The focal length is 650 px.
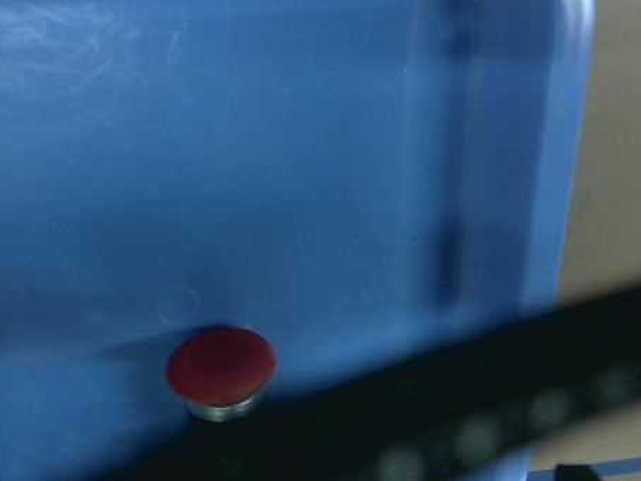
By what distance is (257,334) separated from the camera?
23.0 centimetres

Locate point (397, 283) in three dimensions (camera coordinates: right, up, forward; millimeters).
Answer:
(29, -16, 245)

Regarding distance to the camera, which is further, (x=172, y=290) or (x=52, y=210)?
(x=172, y=290)

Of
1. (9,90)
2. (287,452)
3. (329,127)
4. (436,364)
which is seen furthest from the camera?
(329,127)

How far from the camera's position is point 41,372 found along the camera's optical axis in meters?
0.226

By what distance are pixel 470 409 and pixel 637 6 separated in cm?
16.2

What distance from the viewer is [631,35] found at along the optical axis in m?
0.228

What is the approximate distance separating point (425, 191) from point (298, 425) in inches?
4.96

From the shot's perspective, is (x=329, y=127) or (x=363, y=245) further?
(x=363, y=245)

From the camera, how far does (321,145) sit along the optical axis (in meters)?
0.217

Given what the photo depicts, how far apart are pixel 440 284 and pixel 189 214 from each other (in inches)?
3.91

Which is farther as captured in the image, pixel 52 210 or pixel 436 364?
pixel 52 210

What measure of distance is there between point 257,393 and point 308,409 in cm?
8.9

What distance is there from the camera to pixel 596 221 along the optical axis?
257mm

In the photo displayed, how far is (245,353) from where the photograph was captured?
0.220 meters

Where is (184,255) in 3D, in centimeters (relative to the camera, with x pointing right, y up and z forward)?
(-4.6, -0.5, 22.1)

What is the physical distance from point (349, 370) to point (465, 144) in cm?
9.8

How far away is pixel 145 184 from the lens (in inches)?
8.21

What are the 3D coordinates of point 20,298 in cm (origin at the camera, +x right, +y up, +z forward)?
(-10.0, -1.9, 21.4)

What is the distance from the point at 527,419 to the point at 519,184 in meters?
0.098

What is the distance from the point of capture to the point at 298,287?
236mm

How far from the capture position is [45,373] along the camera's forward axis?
0.227m

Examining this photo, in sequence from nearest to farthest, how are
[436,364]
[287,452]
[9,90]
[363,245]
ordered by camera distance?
[287,452] → [436,364] → [9,90] → [363,245]
